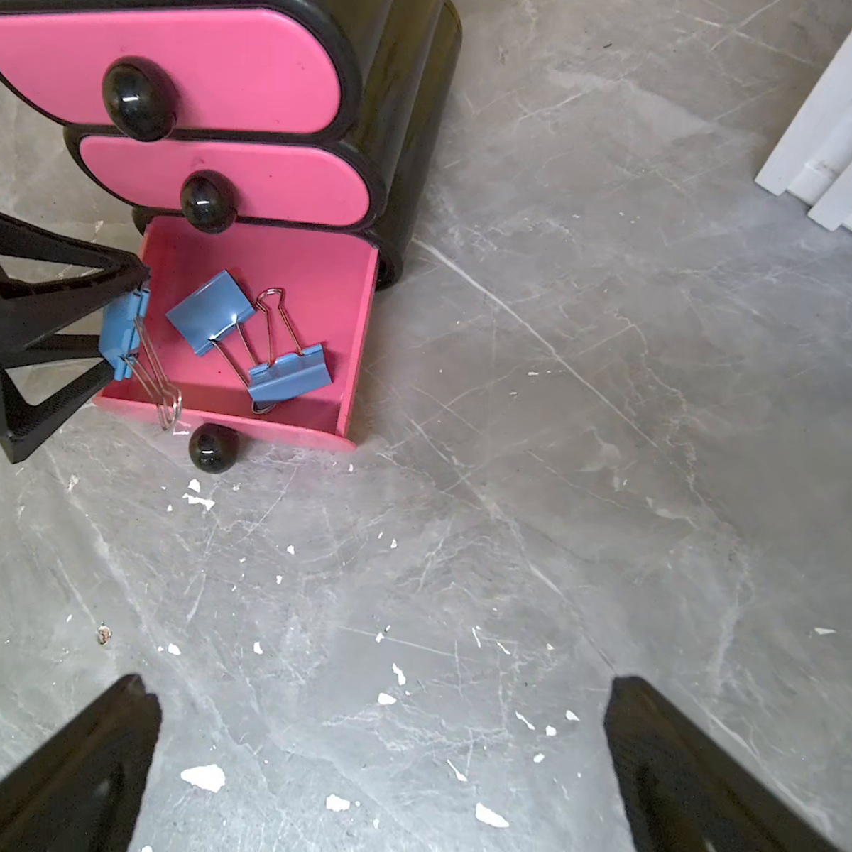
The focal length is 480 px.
If we only count the gripper's forward direction, how far is the blue metal binder clip at (121, 335) from the fingertips? [cm]
17.5 cm
Would a 32 cm advance of the TCP along its approach vector fall short of the pulled-out pink bottom drawer at (361, 325)? True or false?
false
Say the move that gets the fingers lined up with the pulled-out pink bottom drawer at (361, 325). [cm]
0.9 cm to the left / 1.1 cm up
Gripper-to-blue metal binder clip at (121, 335) alignment offset, please. [cm]
13.0 cm to the left / 1.8 cm up
